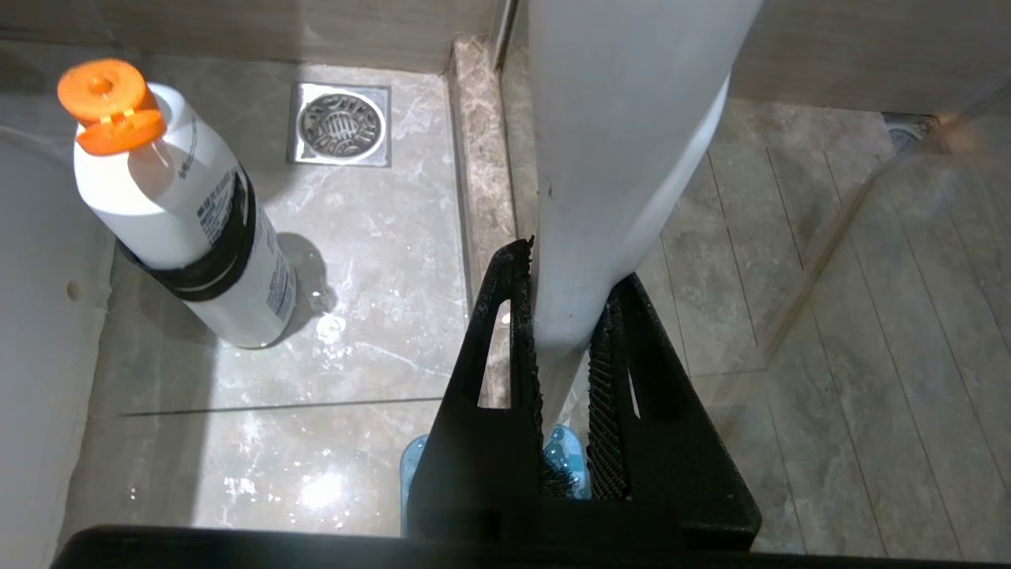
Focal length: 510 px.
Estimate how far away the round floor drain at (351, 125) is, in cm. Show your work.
True span: about 8.2 cm
Endpoints: (299, 125), (381, 125)
Span in pixels = 381 - 299 = 82 px
Distance = focal length * true span / span in pixels = 510 * 8.2 / 82 = 51.0 cm
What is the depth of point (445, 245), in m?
0.514
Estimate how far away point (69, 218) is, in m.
0.389
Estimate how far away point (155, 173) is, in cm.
22.7
